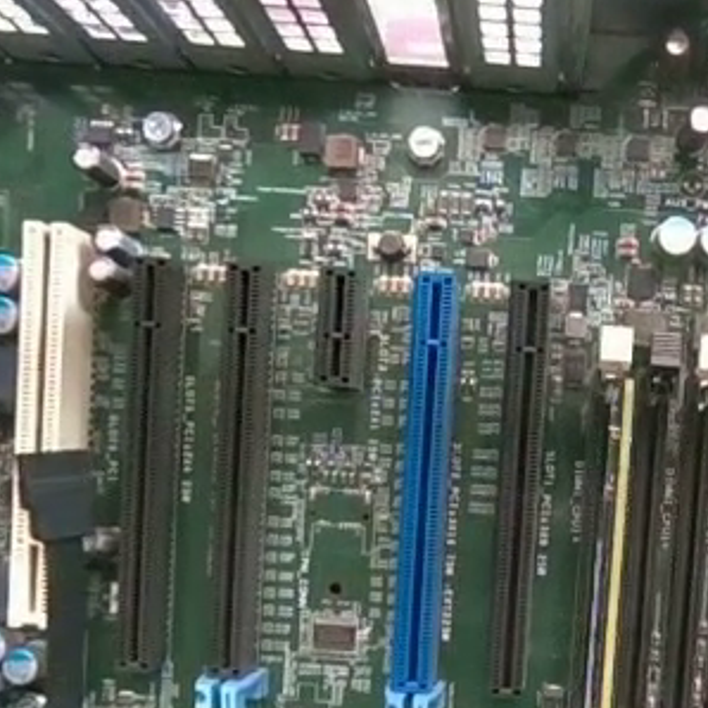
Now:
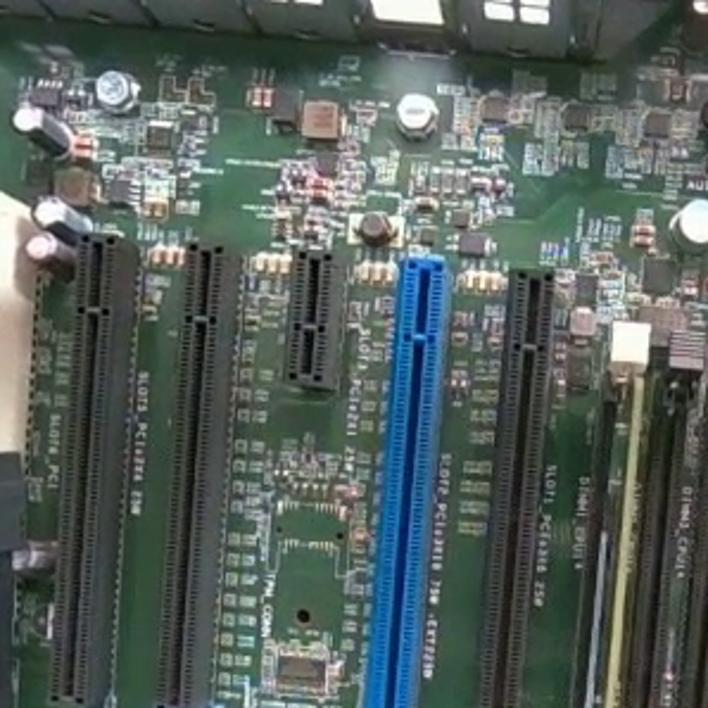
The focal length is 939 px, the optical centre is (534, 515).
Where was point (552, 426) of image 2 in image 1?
[550, 417]
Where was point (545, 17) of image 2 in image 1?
[537, 61]
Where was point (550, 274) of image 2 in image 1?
[546, 284]
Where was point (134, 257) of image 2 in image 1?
[179, 276]
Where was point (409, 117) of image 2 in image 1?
[419, 147]
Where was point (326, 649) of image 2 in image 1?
[356, 617]
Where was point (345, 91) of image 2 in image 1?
[362, 125]
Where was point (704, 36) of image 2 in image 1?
[677, 71]
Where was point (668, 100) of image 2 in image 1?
[647, 128]
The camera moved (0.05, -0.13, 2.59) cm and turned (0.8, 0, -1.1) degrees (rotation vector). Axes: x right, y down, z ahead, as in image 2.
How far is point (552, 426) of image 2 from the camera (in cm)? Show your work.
Match in image 1: (550, 417)
Lens distortion: small
With the camera's turn undone = (550, 417) rotated by (-0.8, 0, 1.1) degrees = (552, 431)
Shift in y = 431 - 426 = 5 px, too small to triangulate
Depth by eye ~ 18.3 cm
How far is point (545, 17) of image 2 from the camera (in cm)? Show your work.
Match in image 1: (537, 61)
Lens distortion: small
With the camera's turn undone = (537, 61) rotated by (-0.8, 0, 1.1) degrees = (546, 77)
Shift in y = 77 - 17 = 60 px
Pixels from centre = 77 - 515 = -438 px
Depth = (focal length * move down - pixels from centre * move ahead) / shift = (939 * (-0.13) - (-438) * 2.59) / 60 = (-122.07 - (-1134.42)) / 60 = 1012.35 / 60 = 16.9 cm
